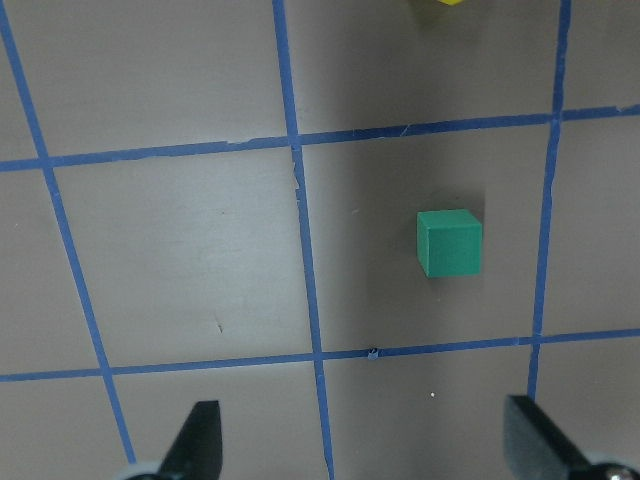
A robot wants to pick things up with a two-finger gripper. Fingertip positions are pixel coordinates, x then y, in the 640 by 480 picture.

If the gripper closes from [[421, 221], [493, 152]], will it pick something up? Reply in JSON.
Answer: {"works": false, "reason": "finger_hits_object"}

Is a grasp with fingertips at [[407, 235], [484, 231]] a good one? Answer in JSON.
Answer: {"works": true}

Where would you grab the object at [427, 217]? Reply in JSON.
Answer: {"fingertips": [[433, 278], [456, 196]]}

